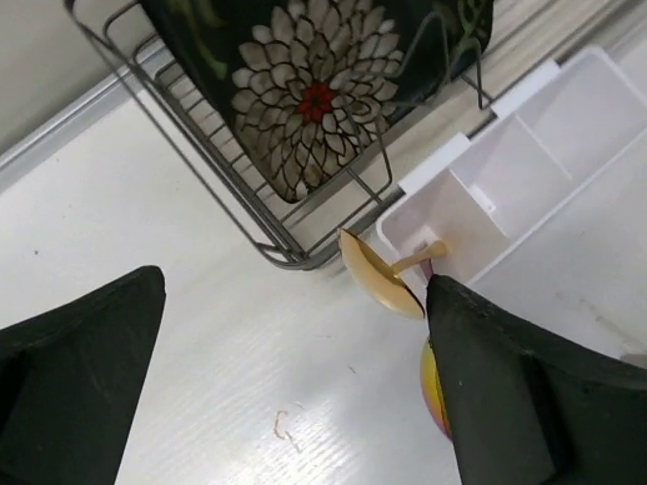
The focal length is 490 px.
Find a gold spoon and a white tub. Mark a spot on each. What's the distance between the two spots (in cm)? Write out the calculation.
Gold spoon: at (377, 278), depth: about 15.9 cm
White tub: at (533, 156), depth: about 24.6 cm
Gap in the image plane: about 10.4 cm
Depth gap = 24.6 - 15.9 = 8.7 cm
Distance = sqrt(gap in the image plane^2 + depth gap^2) = sqrt(10.4^2 + 8.7^2) = 13.6 cm
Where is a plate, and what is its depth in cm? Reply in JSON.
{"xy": [312, 63], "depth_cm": 28.7}
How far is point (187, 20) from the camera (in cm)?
21.3
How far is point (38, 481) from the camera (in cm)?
8.6
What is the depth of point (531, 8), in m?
0.391
